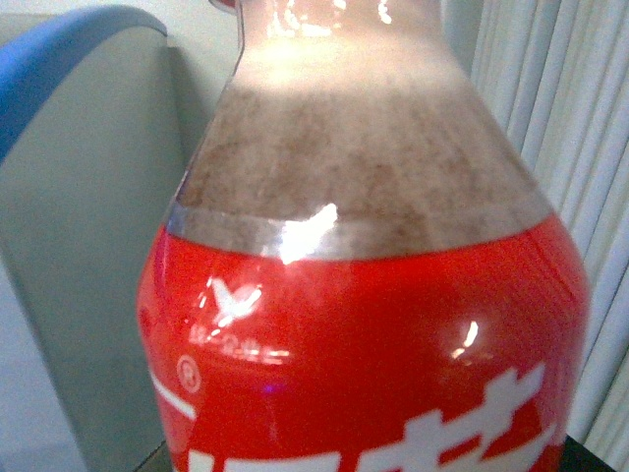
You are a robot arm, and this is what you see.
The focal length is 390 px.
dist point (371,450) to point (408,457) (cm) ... 0.8
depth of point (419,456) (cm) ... 8.3
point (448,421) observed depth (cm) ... 8.9
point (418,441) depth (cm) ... 8.4
